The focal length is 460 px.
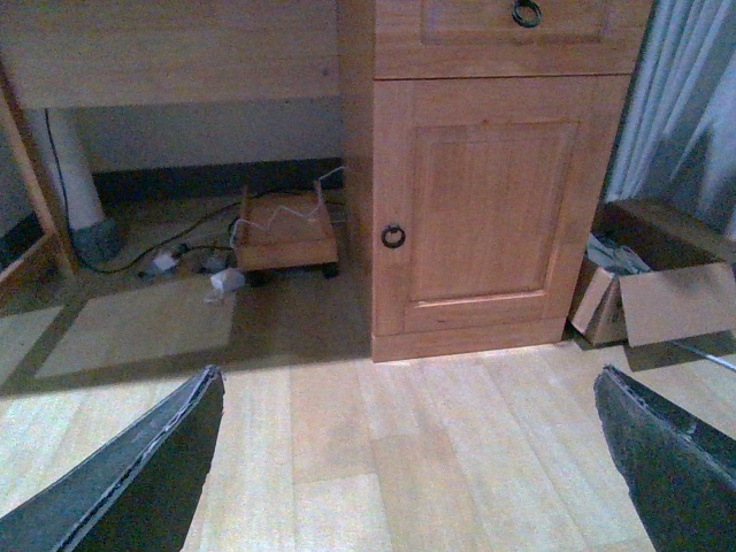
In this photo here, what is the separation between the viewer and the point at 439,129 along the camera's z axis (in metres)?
0.723

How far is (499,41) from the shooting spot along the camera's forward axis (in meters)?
0.668

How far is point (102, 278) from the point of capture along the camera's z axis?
1285 millimetres

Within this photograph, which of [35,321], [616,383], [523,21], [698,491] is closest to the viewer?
[698,491]

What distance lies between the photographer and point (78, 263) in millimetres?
1338

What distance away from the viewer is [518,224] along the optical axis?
2.724ft

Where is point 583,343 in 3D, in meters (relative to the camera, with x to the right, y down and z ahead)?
(0.458, 0.131, 0.970)

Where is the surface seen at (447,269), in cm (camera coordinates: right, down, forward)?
(14.8, -2.2, 85.4)

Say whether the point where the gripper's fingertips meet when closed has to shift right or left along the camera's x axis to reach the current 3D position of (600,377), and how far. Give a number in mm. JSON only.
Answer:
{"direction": "right", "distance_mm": 44}

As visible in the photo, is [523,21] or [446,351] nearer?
[523,21]

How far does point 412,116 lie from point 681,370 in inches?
27.45

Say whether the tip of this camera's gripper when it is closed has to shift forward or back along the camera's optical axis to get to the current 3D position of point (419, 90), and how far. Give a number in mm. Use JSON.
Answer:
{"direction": "forward", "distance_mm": 587}

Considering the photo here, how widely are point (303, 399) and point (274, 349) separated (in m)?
0.174

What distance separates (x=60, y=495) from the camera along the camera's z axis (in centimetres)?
6.5

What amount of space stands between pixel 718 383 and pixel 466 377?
462 mm

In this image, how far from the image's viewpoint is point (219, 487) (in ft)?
2.288

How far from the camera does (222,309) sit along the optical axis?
3.688 feet

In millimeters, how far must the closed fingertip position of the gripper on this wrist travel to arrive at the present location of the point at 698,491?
54

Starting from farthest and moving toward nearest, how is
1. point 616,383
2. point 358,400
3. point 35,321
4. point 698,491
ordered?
point 35,321, point 358,400, point 616,383, point 698,491

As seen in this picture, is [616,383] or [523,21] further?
[523,21]

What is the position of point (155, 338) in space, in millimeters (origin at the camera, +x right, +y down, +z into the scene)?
(-480, 129, 1028)

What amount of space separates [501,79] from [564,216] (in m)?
0.278

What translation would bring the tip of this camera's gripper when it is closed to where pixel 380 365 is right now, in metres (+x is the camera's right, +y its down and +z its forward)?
(0.016, 0.147, 0.833)

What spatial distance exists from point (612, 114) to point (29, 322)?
52.30 inches

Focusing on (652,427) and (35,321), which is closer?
(652,427)

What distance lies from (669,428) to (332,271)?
3.906 feet

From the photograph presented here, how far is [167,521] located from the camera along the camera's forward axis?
0.258 feet
